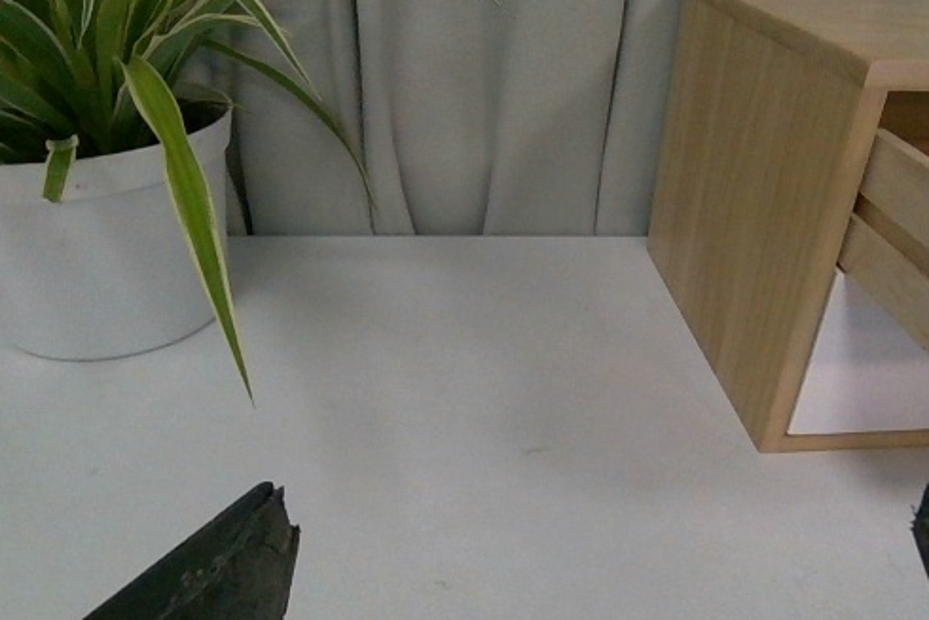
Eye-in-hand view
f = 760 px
The potted plant @ (76, 220) within 53 centimetres of the fingers' ends? Write 1 for yes and 0 for no. 1
